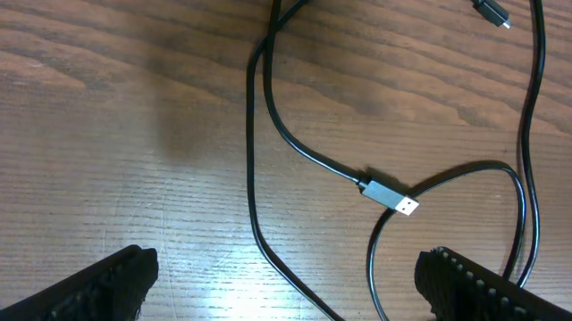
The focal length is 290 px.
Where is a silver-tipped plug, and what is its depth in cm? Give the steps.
Position in the image: (392, 198)
Edge pixels: (360, 182), (413, 210)
Apparent span = sqrt((413 - 360)^2 + (210 - 182)^2) = 60 px
Actual span: about 4.3 cm
Distance = focal length * actual span / apparent span = 290 * 4.3 / 60 = 20.8 cm
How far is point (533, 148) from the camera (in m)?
0.226
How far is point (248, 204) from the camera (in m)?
0.187
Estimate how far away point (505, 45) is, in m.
0.207
